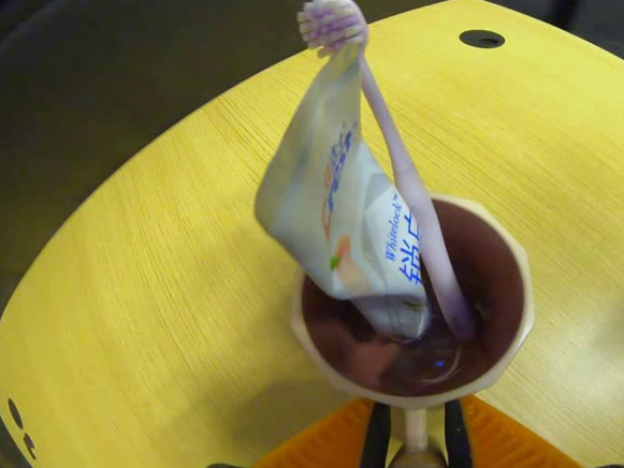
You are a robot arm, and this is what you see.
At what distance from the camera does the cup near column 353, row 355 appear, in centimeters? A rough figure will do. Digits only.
11
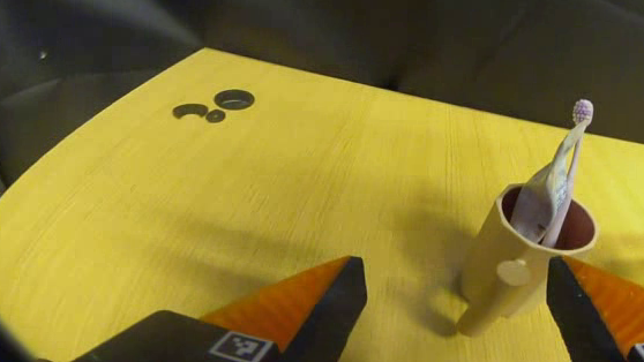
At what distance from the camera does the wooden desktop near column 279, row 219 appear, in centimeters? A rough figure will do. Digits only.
32
